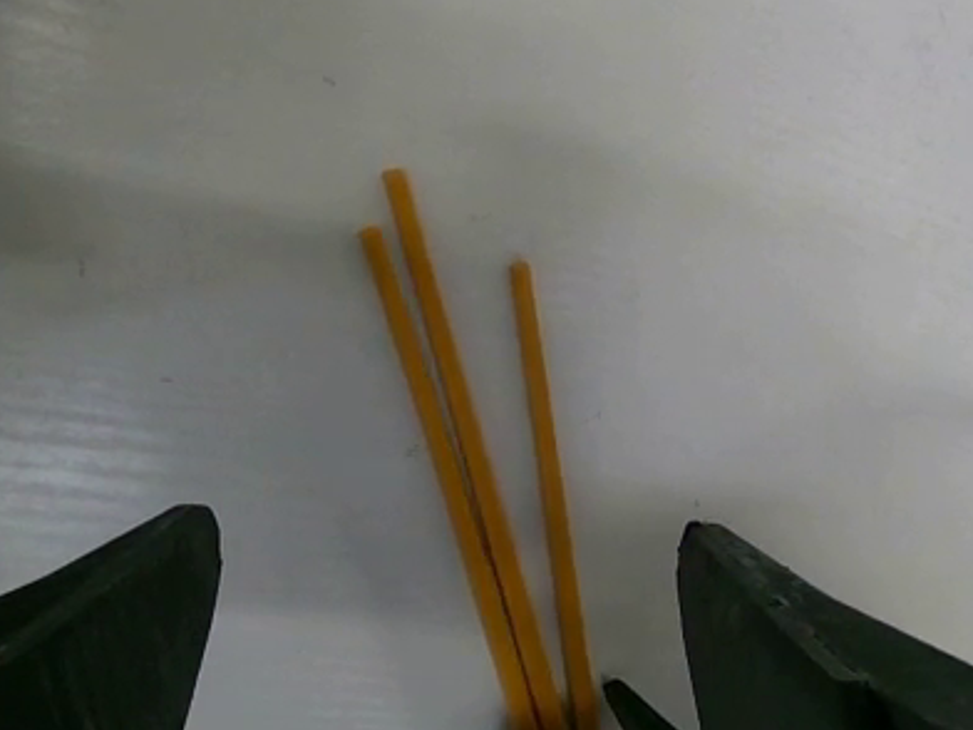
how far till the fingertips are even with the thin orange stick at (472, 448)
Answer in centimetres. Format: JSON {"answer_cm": 5.5}
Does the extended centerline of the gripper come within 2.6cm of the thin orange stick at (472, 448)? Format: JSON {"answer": false}
